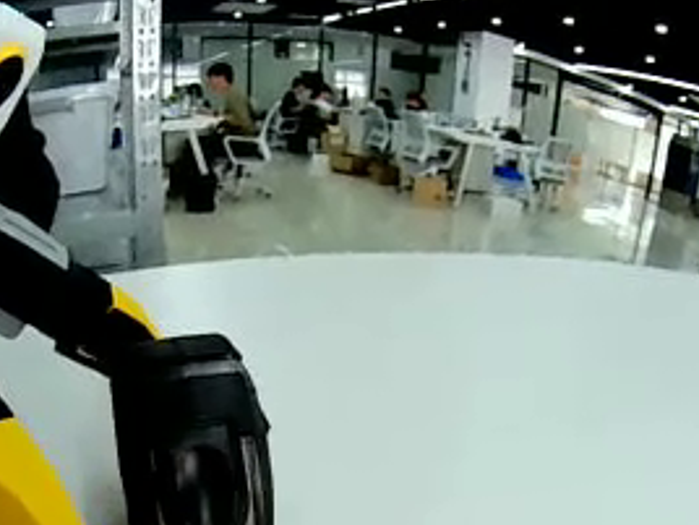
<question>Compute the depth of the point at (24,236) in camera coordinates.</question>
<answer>189 mm.</answer>
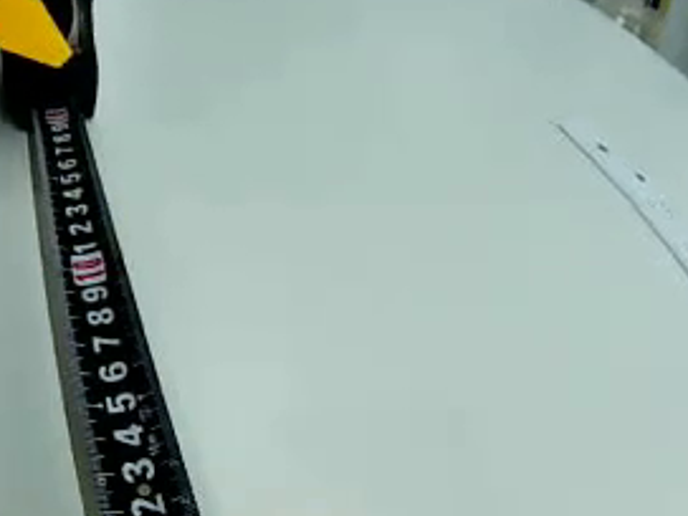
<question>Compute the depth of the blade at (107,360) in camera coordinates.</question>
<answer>134 mm.</answer>
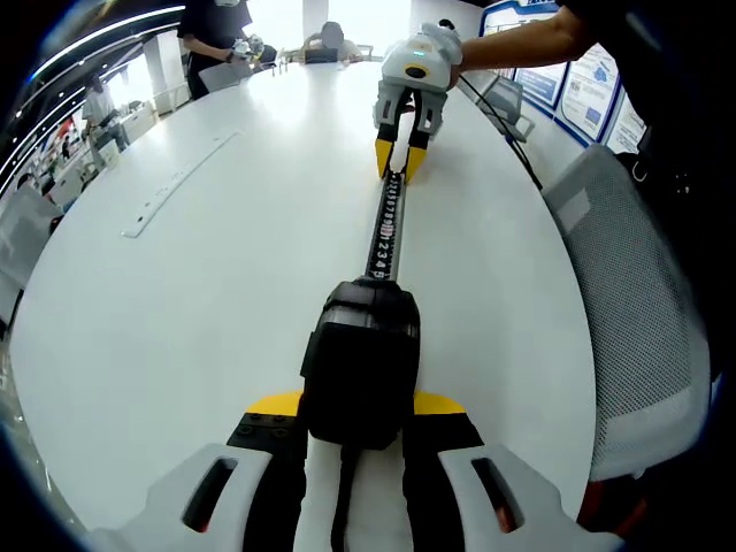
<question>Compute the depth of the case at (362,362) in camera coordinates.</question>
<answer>79 mm.</answer>
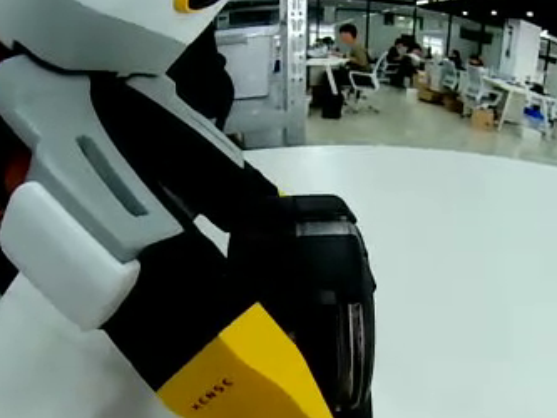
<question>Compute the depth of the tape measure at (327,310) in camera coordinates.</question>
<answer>90 mm.</answer>
